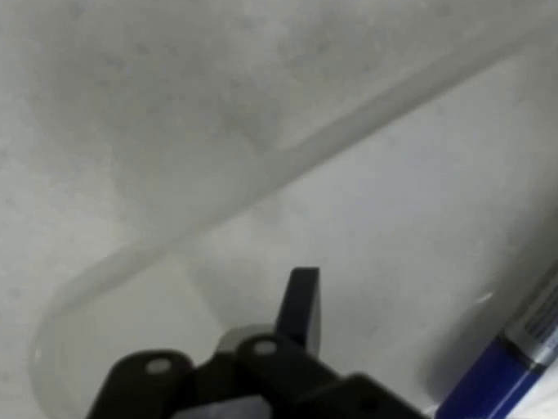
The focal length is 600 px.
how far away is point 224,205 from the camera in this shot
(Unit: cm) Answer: 18.3
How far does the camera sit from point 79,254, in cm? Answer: 19.2
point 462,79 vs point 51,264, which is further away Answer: point 51,264
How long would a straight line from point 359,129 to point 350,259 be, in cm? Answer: 4.0
